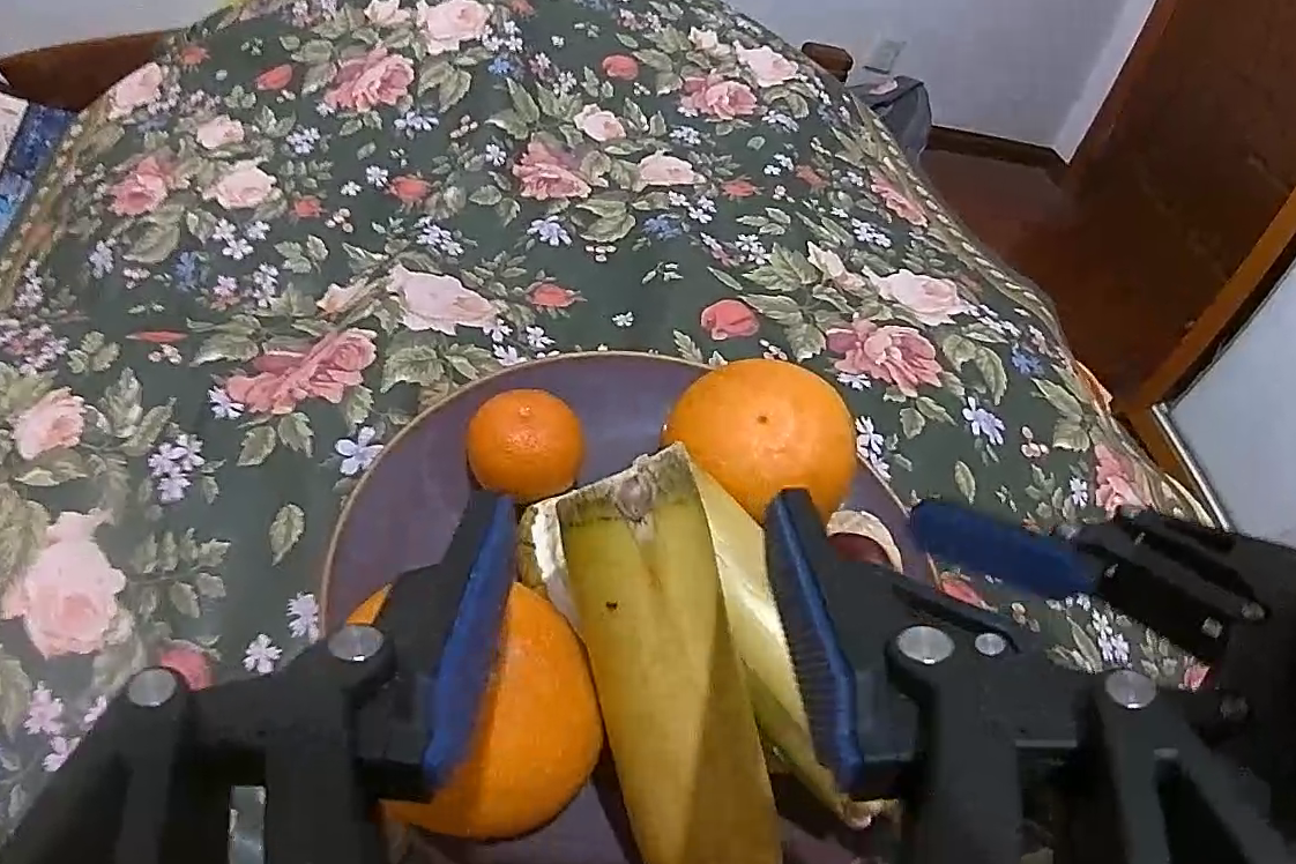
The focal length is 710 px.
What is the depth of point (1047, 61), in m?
1.796
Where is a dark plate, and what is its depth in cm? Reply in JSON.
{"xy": [401, 496], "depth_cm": 20.5}
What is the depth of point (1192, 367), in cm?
107.0
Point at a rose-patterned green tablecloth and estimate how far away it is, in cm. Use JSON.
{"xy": [410, 186], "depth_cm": 38.5}
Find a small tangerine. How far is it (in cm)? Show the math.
Position in the image: (526, 439)
Opposite edges: (464, 446), (585, 446)
Size in pixels = 585 − 464 = 121 px
True size ≈ 3.7 cm
Depth = focal length × true size / size in pixels = 710 × 3.7 / 121 = 21.7 cm
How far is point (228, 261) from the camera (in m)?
0.319
